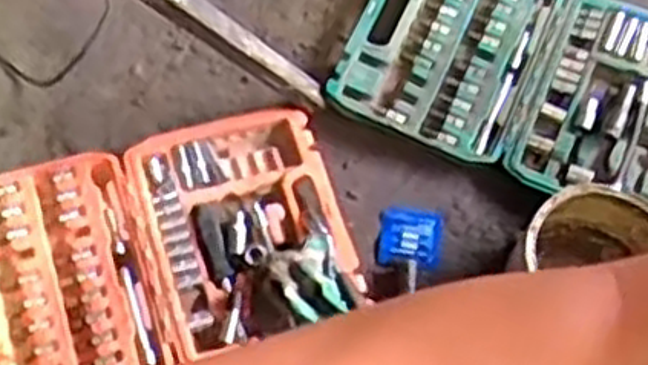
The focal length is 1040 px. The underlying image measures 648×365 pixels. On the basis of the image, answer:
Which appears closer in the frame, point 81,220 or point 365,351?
point 365,351

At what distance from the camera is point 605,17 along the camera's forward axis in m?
1.157

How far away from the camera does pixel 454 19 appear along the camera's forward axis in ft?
3.796

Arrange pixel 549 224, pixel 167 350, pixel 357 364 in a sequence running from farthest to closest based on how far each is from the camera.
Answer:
pixel 549 224 → pixel 167 350 → pixel 357 364

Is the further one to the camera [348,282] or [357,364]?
[348,282]

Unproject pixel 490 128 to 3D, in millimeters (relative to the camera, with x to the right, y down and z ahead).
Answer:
(175, -57, 1102)

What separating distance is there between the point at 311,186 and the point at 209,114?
148 millimetres

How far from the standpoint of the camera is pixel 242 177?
3.512 feet

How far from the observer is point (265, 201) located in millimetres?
1057

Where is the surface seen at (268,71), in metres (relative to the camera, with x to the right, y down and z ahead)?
(-0.054, -0.108, 1.012)

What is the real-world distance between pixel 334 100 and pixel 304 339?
73.1 centimetres

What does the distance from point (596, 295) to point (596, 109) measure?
0.786 meters

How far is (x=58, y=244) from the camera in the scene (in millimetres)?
1009

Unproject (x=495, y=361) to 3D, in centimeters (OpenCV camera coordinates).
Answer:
(6.0, 6.3, 36.7)

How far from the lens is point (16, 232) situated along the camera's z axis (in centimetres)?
101.0

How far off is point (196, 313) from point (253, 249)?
0.273ft

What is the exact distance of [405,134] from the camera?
1101 millimetres

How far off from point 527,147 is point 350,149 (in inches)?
7.29

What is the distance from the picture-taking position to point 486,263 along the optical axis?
3.587ft

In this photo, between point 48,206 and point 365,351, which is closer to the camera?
point 365,351

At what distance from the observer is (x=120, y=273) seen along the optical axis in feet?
3.279

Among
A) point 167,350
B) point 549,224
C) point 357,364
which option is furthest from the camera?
point 549,224

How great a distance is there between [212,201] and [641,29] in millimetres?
505
